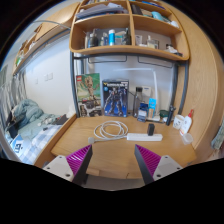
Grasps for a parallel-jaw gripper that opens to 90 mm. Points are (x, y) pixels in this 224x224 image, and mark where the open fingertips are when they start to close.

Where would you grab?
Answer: [[146, 130], [154, 130]]

